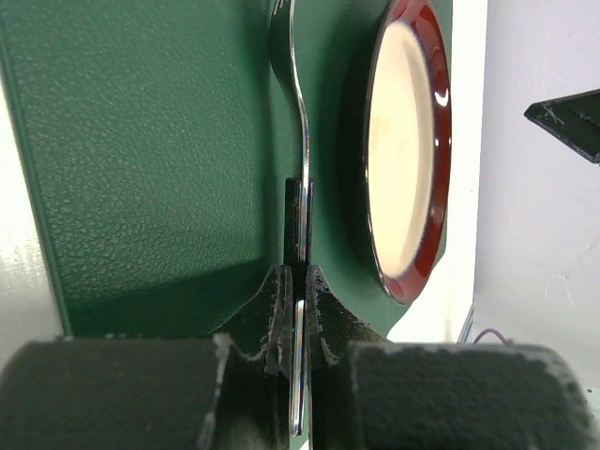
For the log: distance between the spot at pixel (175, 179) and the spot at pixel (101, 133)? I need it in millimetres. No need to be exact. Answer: 24
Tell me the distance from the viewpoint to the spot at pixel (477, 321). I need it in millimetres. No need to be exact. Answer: 832
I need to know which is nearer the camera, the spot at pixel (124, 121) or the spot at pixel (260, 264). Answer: spot at pixel (124, 121)
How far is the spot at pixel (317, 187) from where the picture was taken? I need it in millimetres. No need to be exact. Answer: 179
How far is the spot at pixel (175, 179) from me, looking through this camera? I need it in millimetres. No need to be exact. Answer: 109
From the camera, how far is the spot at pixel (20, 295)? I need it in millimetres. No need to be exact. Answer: 78
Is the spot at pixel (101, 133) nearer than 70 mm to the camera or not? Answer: no
